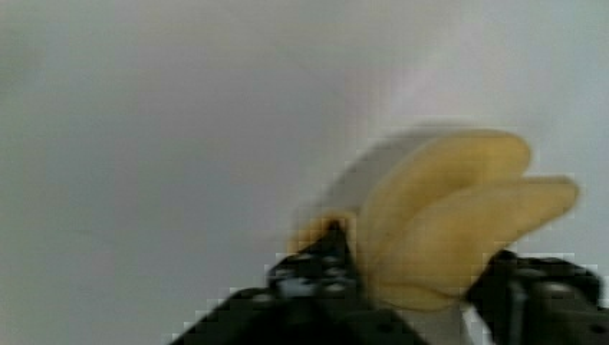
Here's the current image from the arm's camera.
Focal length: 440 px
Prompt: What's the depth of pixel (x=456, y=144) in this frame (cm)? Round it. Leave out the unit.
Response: 16

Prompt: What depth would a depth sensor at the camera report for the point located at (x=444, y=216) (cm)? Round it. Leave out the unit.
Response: 15

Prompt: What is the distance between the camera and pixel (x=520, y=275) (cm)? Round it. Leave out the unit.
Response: 12

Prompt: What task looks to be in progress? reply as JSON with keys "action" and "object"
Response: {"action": "grasping or holding", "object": "yellow two-lobed item"}

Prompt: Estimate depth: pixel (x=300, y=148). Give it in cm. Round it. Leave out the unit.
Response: 17

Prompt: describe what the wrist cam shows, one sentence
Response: A blurry close view of a yellow, banana-like object with two rounded lobes between dark gripper parts, over a plain pale grey surface.

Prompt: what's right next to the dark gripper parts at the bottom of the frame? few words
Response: a yellow banana-like object

